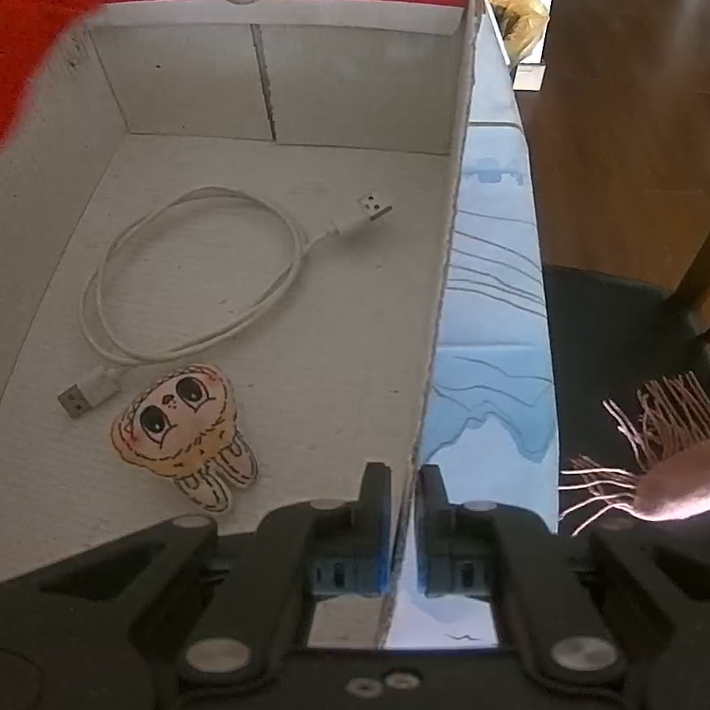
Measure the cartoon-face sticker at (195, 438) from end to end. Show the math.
Real span ≈ 5.3 cm
Edge pixels: (147, 390), (244, 488)
Span in the image = √((244 - 147)² + (488 - 390)²) = 138 px
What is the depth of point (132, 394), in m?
0.26
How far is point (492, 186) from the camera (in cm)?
32.3
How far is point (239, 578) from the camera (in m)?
0.07
